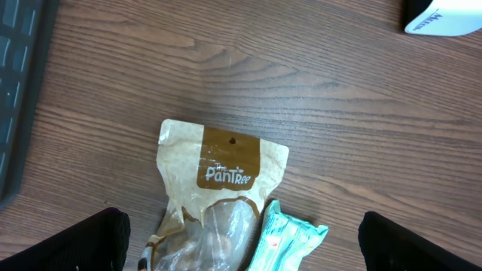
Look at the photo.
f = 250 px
Centering the claw on the mint-green snack packet at (291,237) means moving it 5.7 centimetres right and 15.0 centimetres down.
